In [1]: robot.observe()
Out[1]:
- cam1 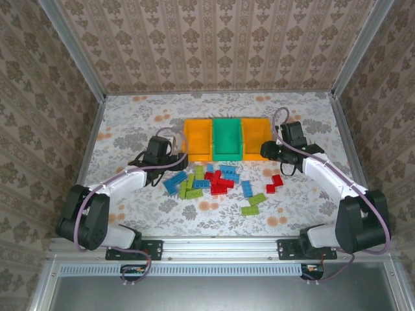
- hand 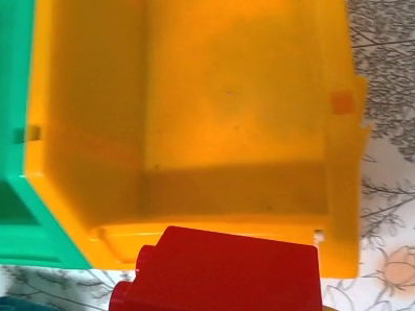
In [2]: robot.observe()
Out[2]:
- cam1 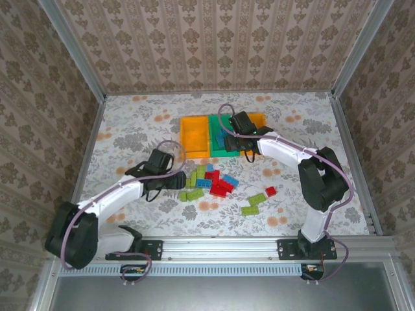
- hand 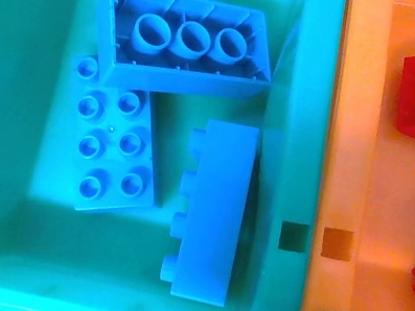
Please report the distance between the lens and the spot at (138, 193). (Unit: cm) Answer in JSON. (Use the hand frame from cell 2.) {"result_cm": 15.4}
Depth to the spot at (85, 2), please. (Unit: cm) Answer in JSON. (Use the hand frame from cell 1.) {"result_cm": 19.0}
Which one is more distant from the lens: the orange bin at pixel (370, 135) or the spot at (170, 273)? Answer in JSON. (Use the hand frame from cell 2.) {"result": "spot at (170, 273)"}
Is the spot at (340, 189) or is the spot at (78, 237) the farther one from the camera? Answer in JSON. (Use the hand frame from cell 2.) {"result": "spot at (78, 237)"}
